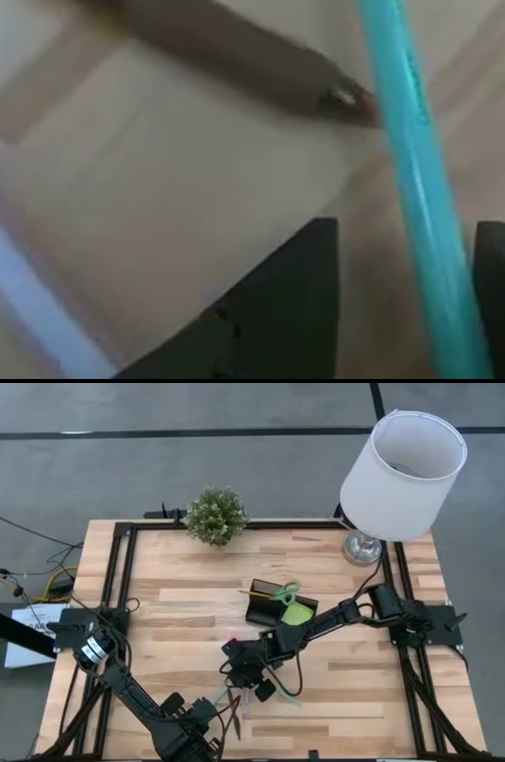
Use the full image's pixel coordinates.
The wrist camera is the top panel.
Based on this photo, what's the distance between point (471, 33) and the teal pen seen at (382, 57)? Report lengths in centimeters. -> Approx. 2 cm.
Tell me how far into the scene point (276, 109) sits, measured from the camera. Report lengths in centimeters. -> Approx. 11 cm.
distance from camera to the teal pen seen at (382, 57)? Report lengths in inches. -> Approx. 4 in.
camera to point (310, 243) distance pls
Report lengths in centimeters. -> Approx. 10 cm.
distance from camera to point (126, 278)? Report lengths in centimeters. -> Approx. 11 cm.
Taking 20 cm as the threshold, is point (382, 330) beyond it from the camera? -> No.
